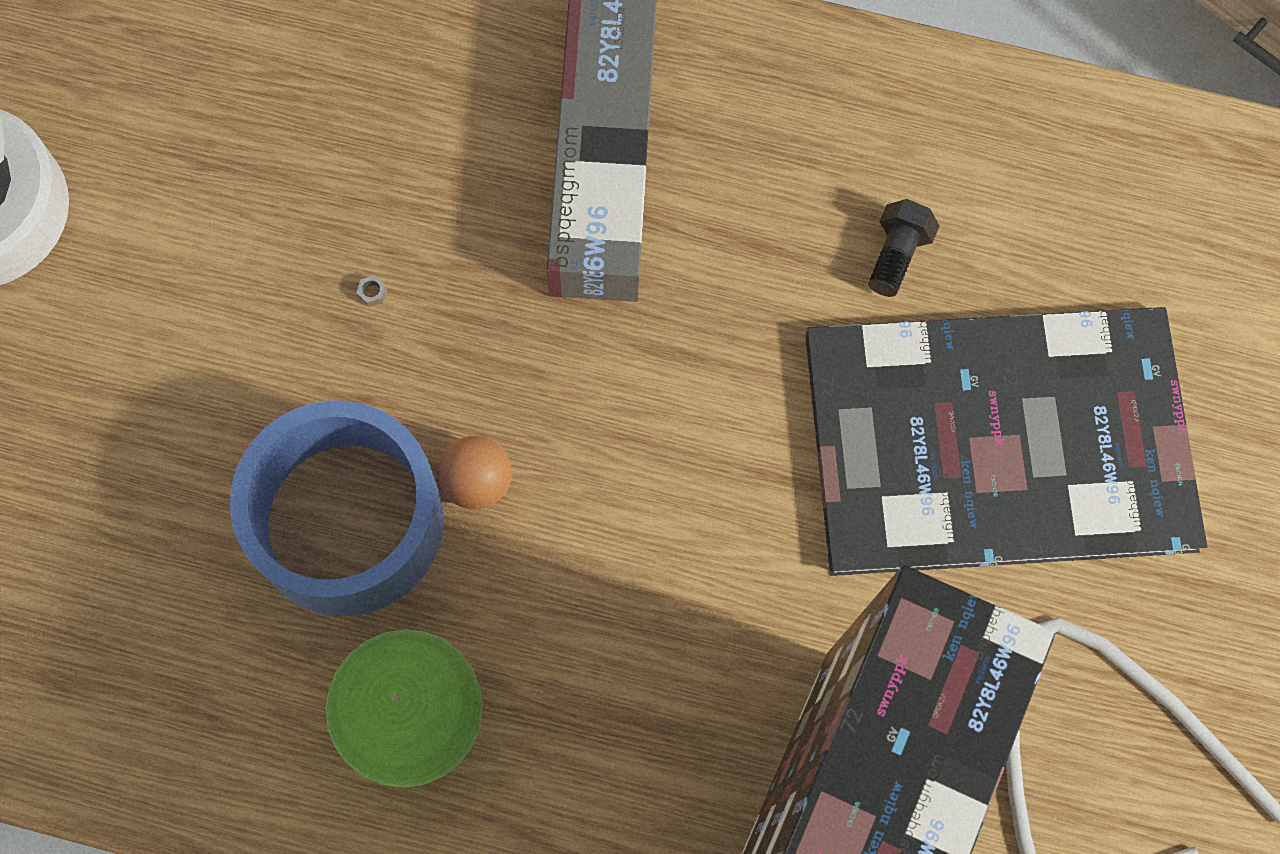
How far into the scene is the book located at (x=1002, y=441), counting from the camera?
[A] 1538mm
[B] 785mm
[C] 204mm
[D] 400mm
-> B
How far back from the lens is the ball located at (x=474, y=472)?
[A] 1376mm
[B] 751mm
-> B
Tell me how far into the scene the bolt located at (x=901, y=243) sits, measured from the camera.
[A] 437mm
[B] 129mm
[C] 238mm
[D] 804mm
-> D
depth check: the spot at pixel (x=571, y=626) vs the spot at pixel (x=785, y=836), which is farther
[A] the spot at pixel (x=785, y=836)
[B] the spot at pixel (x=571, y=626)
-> B
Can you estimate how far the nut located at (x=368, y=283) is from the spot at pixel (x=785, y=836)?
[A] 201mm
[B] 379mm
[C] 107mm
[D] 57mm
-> B
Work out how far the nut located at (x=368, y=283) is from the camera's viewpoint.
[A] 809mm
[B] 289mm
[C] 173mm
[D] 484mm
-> A
